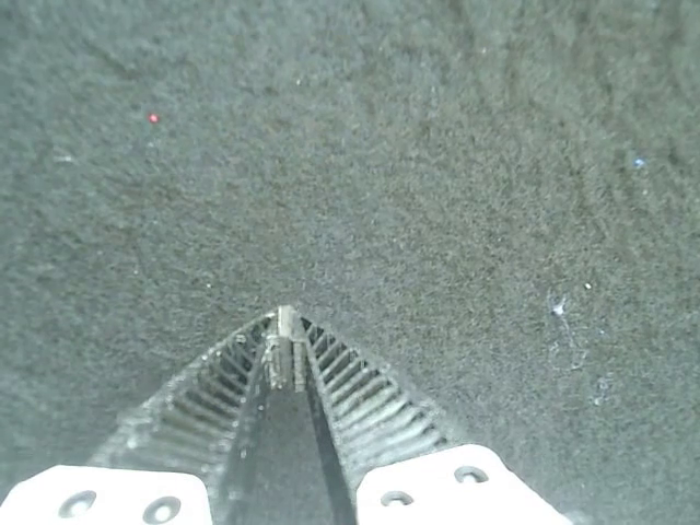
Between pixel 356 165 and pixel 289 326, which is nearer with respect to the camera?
pixel 289 326

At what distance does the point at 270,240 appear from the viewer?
18.5cm

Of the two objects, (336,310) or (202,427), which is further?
(336,310)

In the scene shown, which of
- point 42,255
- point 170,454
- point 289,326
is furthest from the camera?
point 42,255

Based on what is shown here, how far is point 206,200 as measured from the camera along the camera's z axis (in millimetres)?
183

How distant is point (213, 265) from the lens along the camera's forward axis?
7.04 inches

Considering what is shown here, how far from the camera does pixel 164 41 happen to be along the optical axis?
187 mm

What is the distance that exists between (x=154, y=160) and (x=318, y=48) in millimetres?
74

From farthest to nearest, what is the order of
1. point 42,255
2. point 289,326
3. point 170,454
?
point 42,255 → point 289,326 → point 170,454

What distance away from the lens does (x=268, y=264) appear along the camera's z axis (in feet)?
0.601

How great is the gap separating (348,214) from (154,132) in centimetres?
7.8

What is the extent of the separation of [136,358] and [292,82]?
116 millimetres

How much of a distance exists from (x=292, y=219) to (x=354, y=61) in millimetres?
65

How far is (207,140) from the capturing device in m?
0.186

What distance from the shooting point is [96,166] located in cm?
18.3

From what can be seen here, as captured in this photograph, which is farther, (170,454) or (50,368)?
(50,368)

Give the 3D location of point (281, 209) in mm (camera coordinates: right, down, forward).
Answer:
(-21, -18, 189)

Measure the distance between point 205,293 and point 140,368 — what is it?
3.3 centimetres

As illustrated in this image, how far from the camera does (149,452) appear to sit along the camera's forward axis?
8.8 centimetres

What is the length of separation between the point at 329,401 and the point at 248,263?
91 mm

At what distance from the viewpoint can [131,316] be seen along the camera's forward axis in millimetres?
175

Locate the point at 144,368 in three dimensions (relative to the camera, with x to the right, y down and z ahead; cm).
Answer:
(-6.7, 3.9, 17.3)

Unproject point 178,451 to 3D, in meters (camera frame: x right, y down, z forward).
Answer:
(-0.028, 0.034, 0.088)
